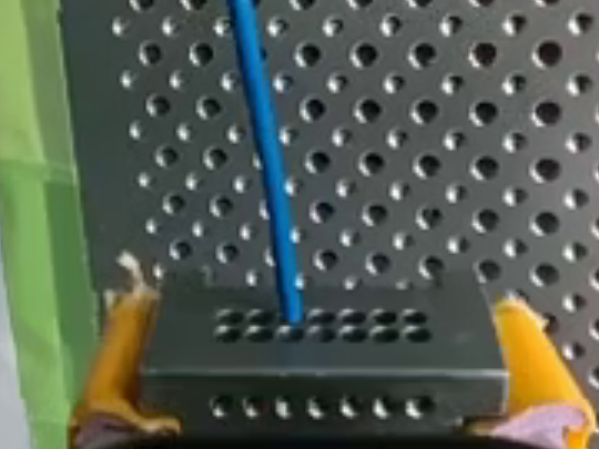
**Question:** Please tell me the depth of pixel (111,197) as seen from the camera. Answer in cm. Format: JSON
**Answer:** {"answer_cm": 39.3}

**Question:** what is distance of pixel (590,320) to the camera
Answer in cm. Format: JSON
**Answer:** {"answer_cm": 35.5}

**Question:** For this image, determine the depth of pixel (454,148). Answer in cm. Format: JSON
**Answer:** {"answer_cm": 34.2}

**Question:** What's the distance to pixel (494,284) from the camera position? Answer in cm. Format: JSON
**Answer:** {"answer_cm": 36.0}

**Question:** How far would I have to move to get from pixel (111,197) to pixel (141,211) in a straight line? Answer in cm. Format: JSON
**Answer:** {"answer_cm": 1.3}

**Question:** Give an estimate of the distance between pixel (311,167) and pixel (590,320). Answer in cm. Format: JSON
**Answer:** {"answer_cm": 11.3}

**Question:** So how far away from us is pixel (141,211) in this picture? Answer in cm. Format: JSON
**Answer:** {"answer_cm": 39.2}

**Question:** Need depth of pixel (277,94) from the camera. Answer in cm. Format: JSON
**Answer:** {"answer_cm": 35.2}

